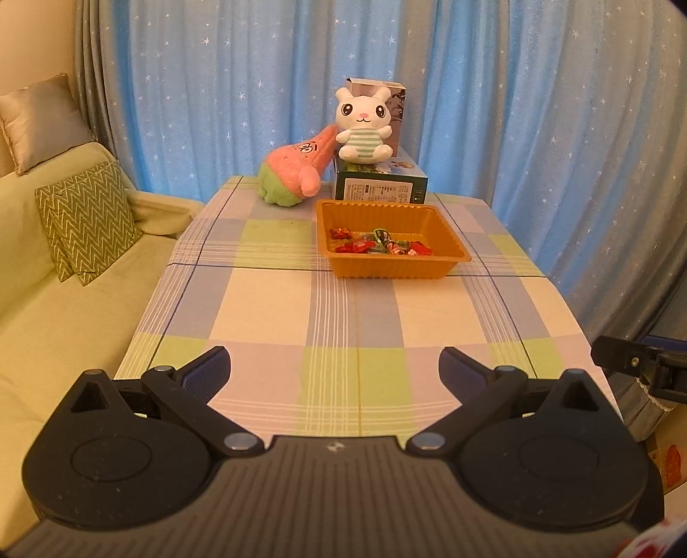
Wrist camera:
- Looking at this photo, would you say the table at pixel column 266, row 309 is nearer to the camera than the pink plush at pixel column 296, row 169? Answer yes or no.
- Yes.
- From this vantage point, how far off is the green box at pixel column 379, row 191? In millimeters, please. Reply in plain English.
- The distance from the camera to the green box at pixel column 379, row 191 is 696 millimeters.
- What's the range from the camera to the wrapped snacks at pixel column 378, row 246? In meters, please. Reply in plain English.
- The depth of the wrapped snacks at pixel column 378, row 246 is 0.626 meters.
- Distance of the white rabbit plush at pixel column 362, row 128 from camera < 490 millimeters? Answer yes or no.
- No.
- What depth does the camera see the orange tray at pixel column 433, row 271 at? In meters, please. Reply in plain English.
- The distance between the lens and the orange tray at pixel column 433, row 271 is 0.575 meters.
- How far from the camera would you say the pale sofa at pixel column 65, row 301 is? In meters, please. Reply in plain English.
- The pale sofa at pixel column 65, row 301 is at a depth of 0.866 meters.
